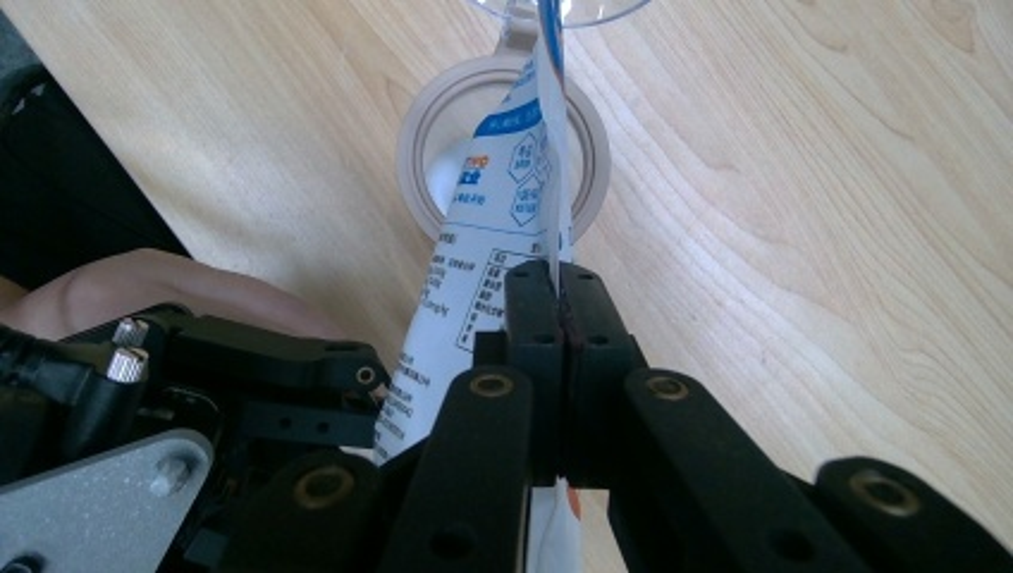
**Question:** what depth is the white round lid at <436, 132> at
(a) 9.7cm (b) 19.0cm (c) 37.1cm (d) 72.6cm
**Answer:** b

